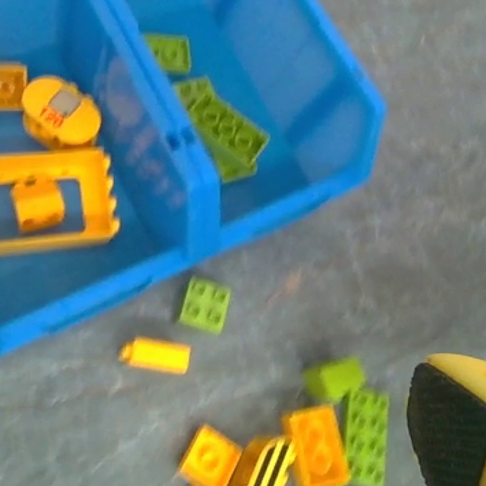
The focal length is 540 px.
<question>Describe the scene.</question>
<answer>A blue plastic container with two compartments sits on a mottled grey surface, holding yellow pieces on one side and green bricks on the other. More green, yellow and orange toy bricks lie loose below it. Part of a black and yellow gripper shows at the right edge.</answer>
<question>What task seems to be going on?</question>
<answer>Toy bricks seem to be getting sorted by colour into blue compartments.</answer>
<question>With respect to the gripper, is the blue bin seen at (289, 54) located on the left or on the right? Answer in JSON.</question>
<answer>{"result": "right"}</answer>
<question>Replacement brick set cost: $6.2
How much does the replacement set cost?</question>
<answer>$6.2</answer>
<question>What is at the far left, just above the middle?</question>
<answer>A yellow toy frame piece</answer>
